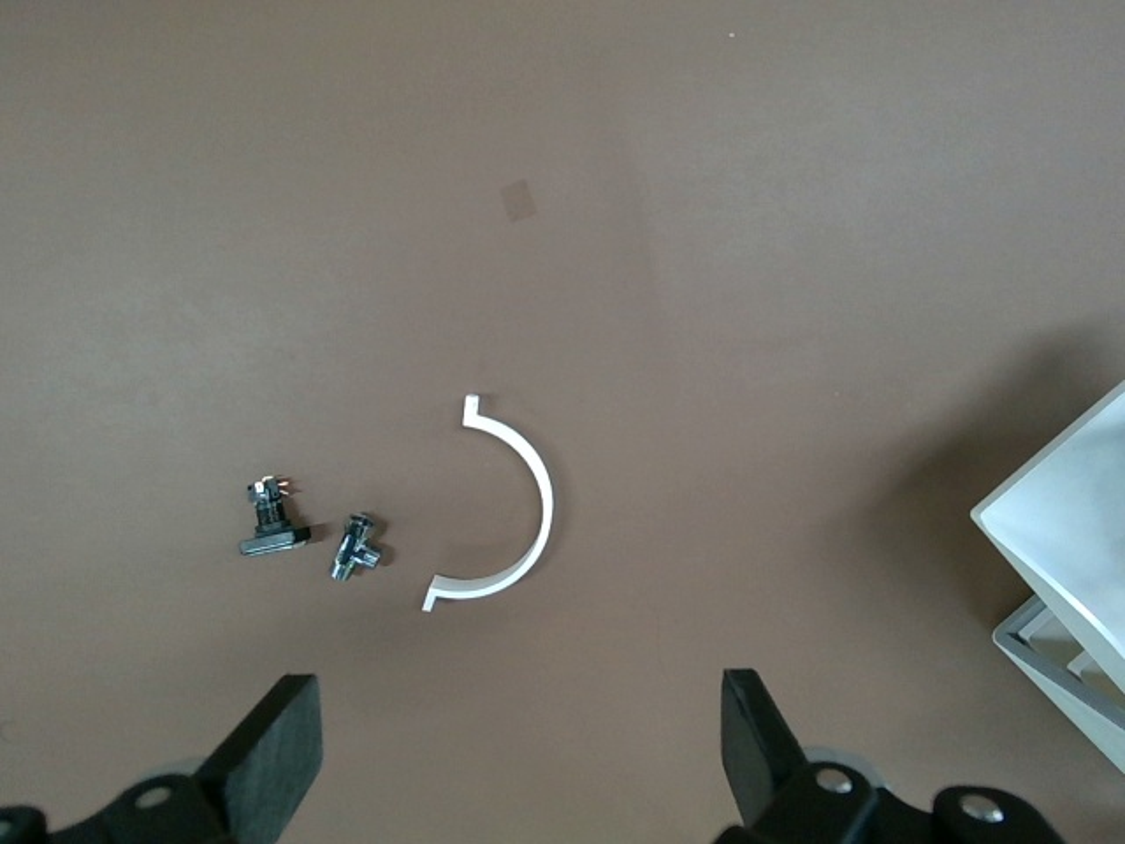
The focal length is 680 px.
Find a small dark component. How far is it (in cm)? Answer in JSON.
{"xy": [275, 535], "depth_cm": 58.9}
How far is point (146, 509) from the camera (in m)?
0.61
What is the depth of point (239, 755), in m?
0.12
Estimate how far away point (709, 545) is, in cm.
60.1
